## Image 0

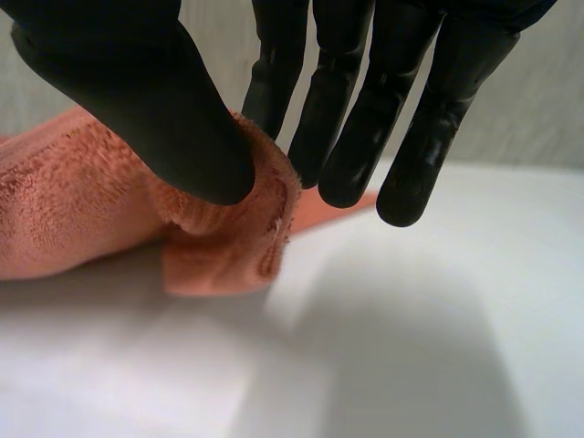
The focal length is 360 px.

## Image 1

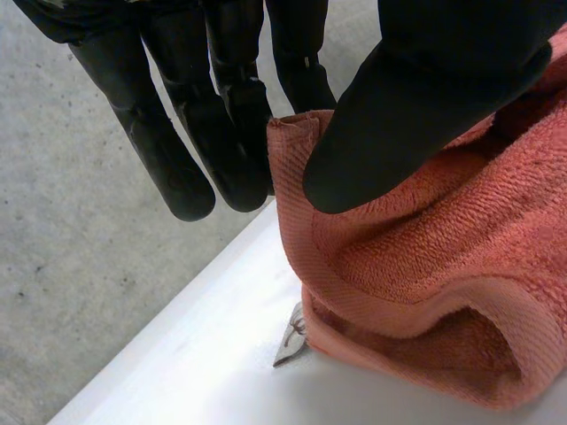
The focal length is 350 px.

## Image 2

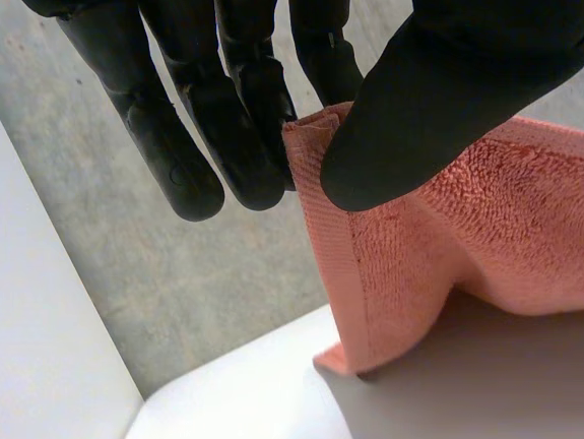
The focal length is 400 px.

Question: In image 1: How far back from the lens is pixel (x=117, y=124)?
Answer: Approximately 63.2 cm.

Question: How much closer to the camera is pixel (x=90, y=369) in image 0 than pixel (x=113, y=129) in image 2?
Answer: 35.9 cm.

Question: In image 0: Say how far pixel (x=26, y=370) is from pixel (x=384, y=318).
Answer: Approximately 27.5 cm.

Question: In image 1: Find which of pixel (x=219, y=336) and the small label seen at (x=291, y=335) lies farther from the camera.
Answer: Pixel (x=219, y=336).

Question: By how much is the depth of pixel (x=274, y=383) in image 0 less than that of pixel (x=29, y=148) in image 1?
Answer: 27.5 cm.

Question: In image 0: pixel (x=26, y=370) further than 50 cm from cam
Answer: Nope.

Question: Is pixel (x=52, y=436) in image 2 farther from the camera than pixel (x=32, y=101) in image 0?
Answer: Nope.

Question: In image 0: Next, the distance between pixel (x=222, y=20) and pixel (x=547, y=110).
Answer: Approximately 52.3 cm.

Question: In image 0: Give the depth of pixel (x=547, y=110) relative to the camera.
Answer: Approximately 52.5 cm.

